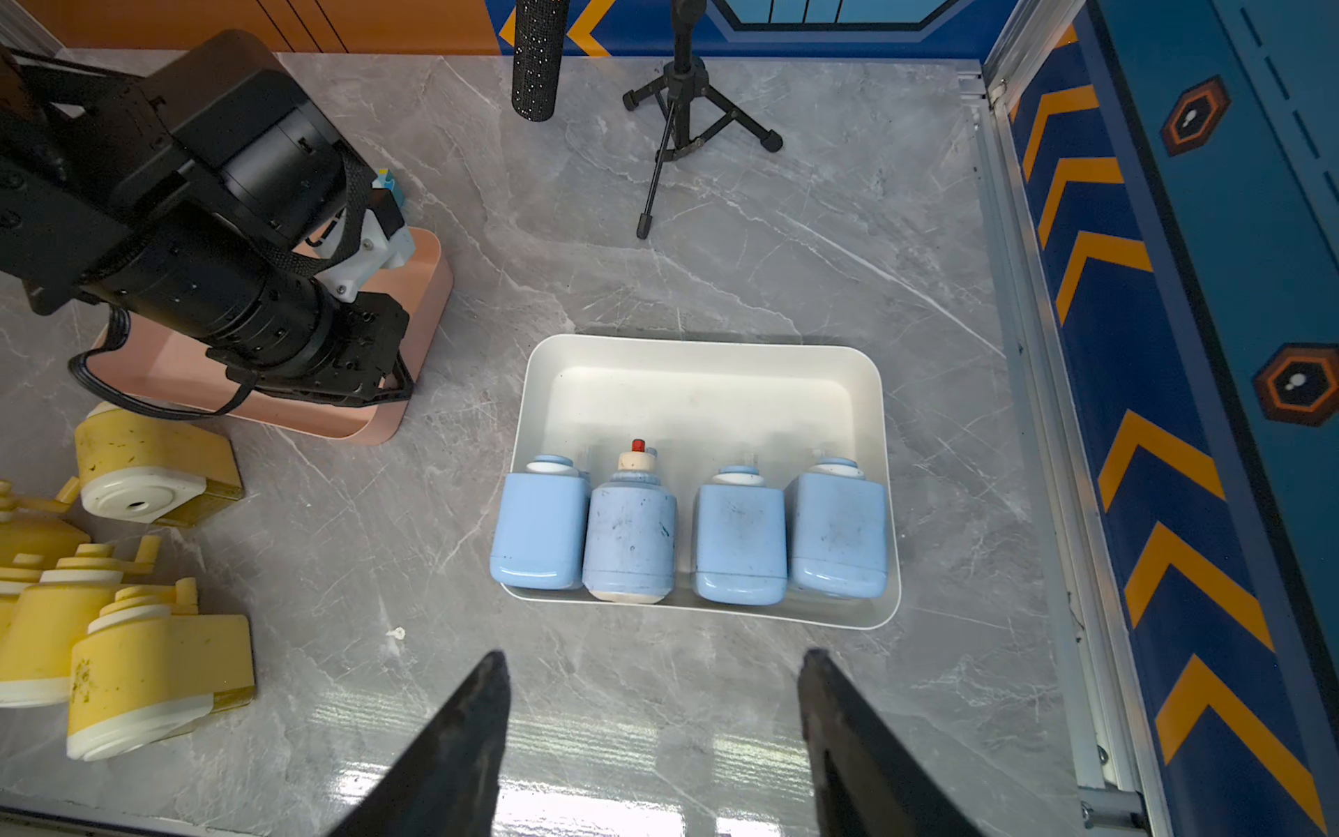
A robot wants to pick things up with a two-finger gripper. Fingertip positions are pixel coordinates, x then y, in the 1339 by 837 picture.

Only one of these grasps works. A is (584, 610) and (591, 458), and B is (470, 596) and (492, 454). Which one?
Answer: A

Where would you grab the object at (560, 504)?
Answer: [[582, 617], [594, 467]]

